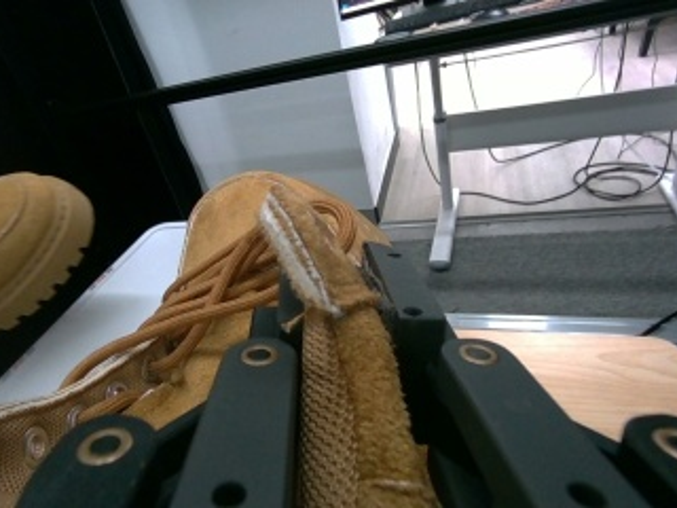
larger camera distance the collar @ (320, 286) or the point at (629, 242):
The point at (629, 242).
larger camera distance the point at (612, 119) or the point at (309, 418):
The point at (612, 119).
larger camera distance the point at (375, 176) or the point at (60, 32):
The point at (375, 176).
